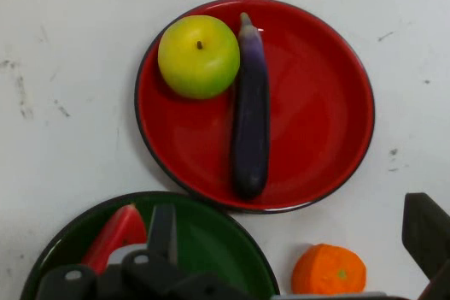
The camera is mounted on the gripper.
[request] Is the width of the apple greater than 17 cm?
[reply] No.
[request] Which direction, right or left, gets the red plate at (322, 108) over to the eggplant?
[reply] left
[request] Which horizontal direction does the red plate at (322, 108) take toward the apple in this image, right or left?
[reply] left
